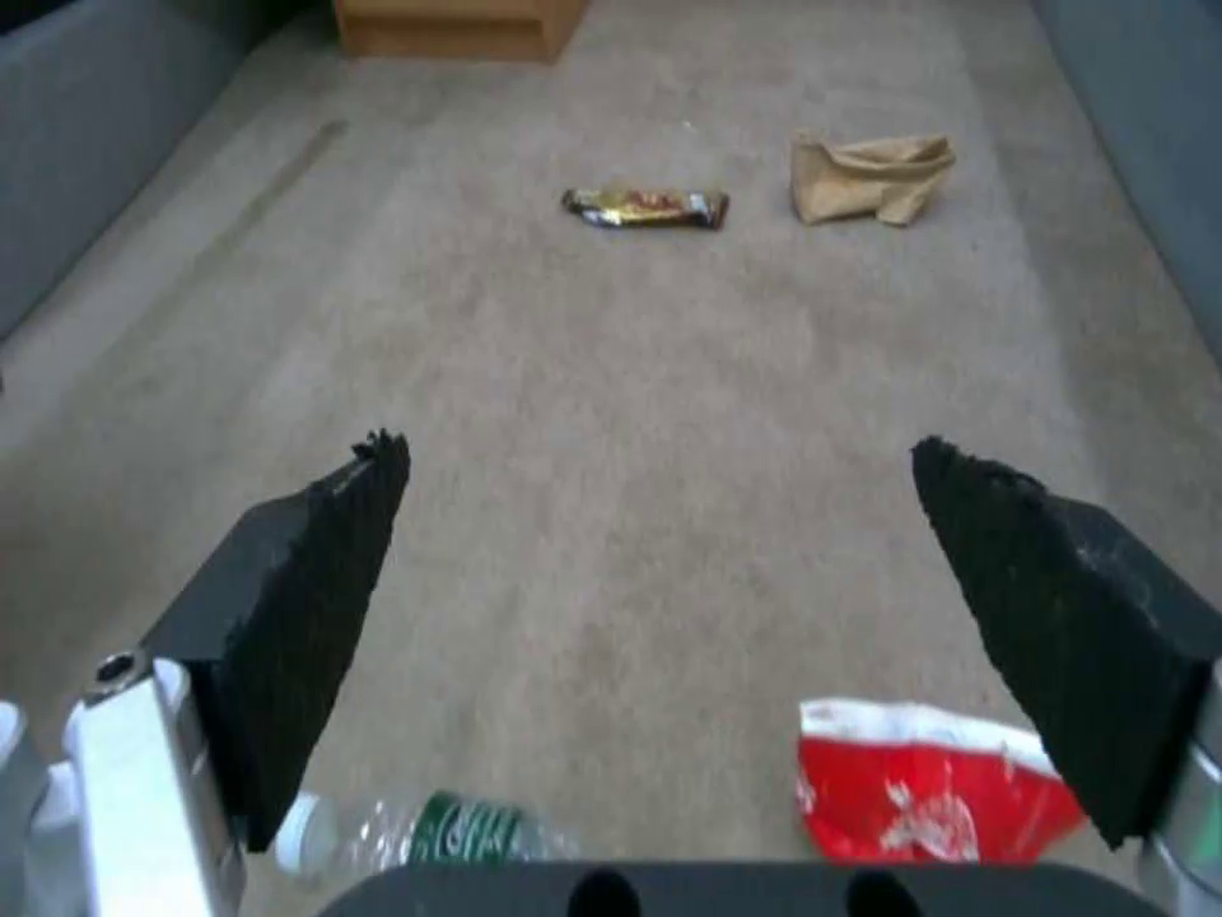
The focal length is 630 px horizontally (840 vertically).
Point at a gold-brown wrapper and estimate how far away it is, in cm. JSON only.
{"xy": [618, 208], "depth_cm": 75.8}
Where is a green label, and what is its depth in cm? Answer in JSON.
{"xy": [460, 829], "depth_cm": 31.9}
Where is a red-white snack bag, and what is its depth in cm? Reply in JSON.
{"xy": [901, 781], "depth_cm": 31.0}
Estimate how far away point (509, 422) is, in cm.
57.6
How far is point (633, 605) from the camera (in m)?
0.461
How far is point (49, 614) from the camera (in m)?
0.483
